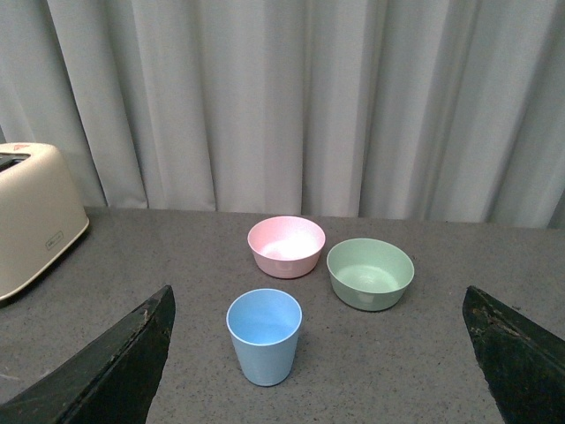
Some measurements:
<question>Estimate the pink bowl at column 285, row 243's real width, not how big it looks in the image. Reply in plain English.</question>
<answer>Just about 115 mm.</answer>
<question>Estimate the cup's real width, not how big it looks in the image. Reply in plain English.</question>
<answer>Just about 65 mm.</answer>
